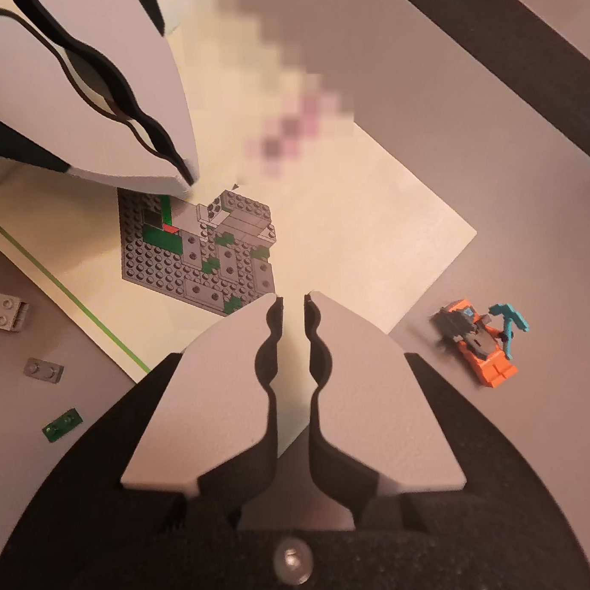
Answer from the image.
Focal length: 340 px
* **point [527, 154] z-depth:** 0.20 meters
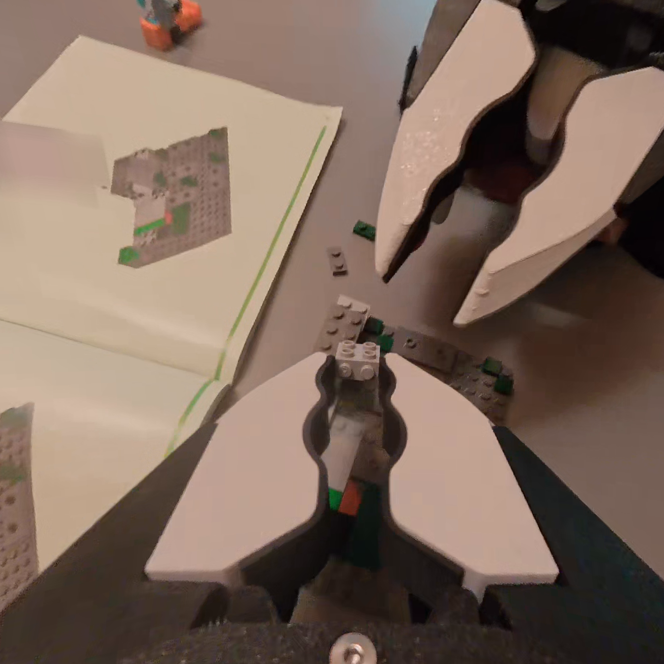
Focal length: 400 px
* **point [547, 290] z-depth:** 0.23 meters
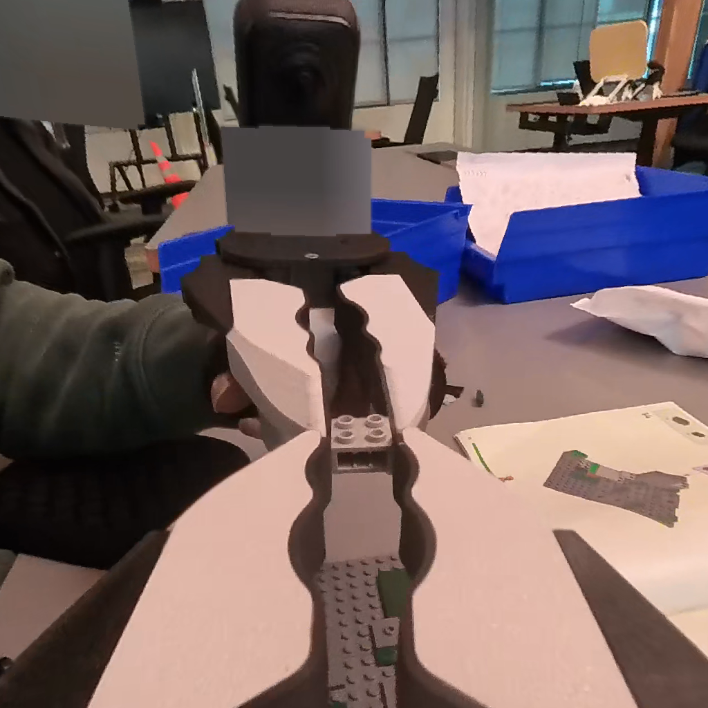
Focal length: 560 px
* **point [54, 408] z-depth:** 0.36 meters
